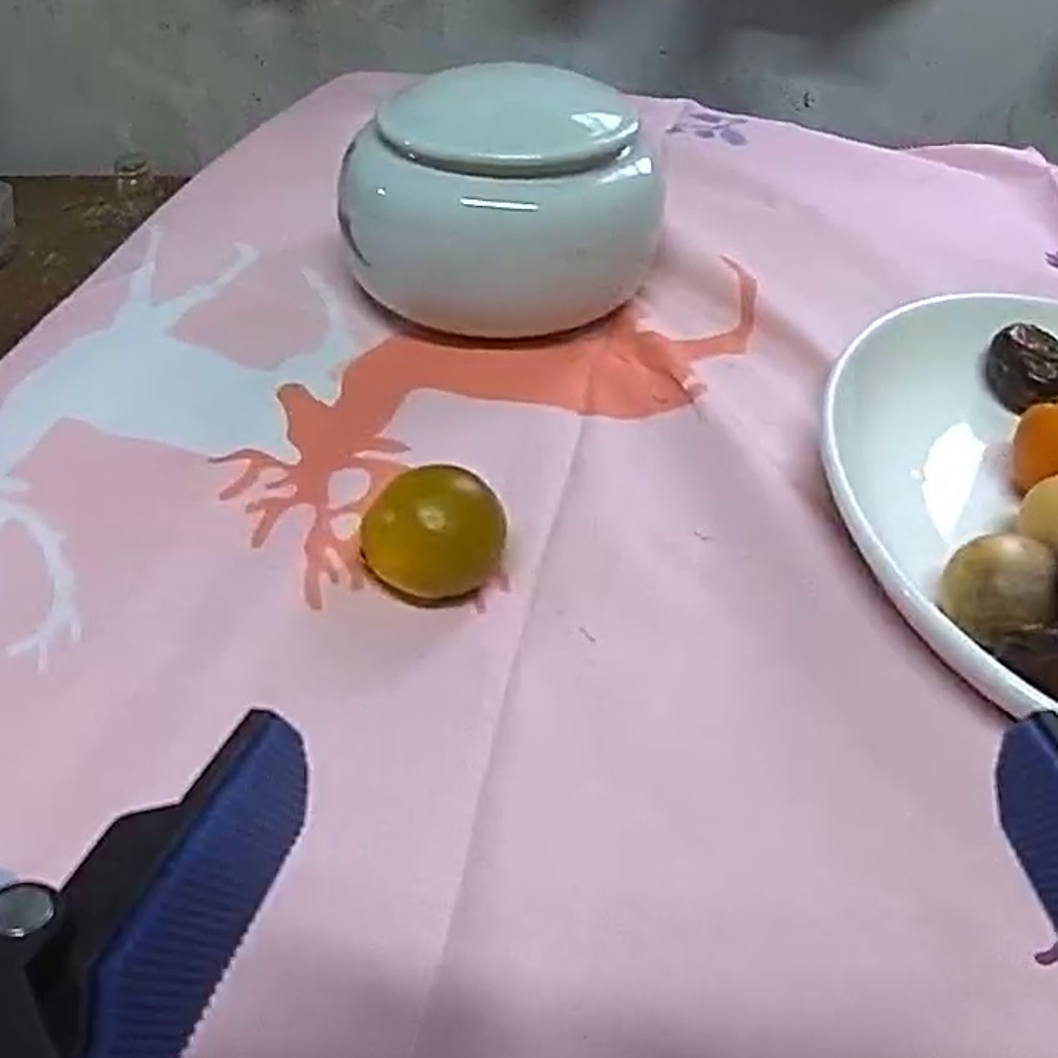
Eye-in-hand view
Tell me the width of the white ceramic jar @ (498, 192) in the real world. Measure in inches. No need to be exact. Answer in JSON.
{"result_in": 5}

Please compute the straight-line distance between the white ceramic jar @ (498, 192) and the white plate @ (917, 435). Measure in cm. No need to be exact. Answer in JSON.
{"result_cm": 18}

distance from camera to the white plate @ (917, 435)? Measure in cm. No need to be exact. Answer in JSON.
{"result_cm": 35}

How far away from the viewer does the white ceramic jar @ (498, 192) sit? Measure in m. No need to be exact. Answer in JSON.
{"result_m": 0.34}

